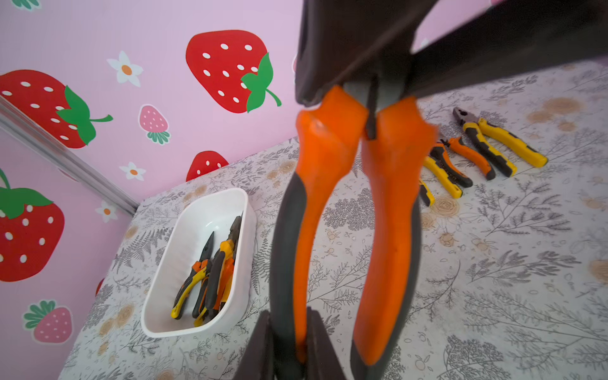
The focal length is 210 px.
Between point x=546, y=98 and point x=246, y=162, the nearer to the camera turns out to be point x=546, y=98.
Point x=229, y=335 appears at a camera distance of 12.4 inches.
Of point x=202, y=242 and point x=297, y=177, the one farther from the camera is point x=202, y=242.
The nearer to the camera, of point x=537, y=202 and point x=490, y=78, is point x=490, y=78.
